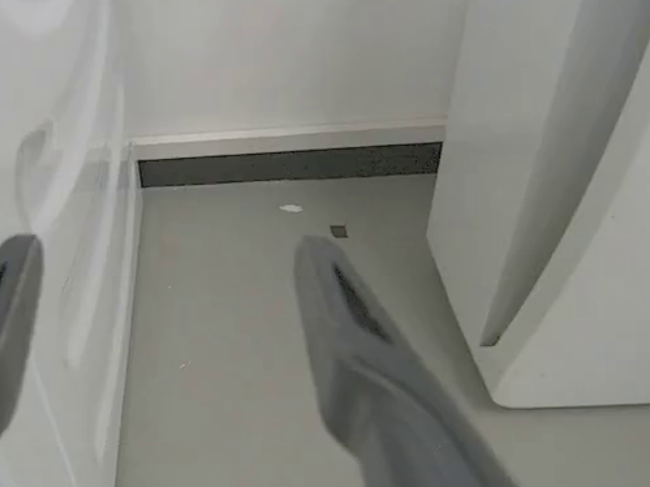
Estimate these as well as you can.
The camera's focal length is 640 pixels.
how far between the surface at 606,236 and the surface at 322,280 They're about 36.4 centimetres apart.
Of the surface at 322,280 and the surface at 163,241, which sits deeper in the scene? The surface at 163,241 sits farther back.
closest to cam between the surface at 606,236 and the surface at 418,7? the surface at 606,236
